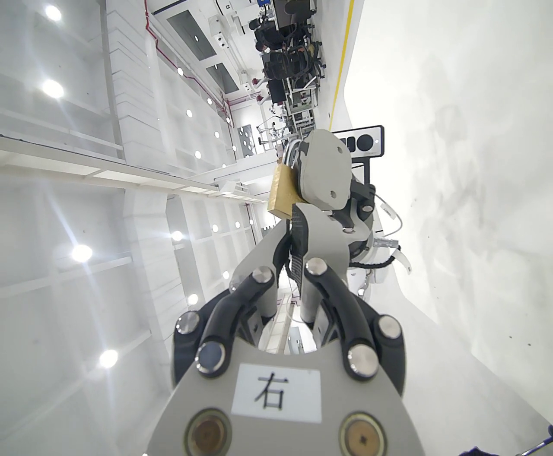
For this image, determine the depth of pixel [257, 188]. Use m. roughly 7.093 meters
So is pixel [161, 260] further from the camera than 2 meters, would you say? yes
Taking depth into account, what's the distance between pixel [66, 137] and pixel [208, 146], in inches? roughly 154.5 inches
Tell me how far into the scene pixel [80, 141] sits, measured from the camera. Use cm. roughly 303.5 centimeters
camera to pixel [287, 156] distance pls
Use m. roughly 0.184 meters
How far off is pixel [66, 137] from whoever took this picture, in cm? roughly 286.7 centimeters
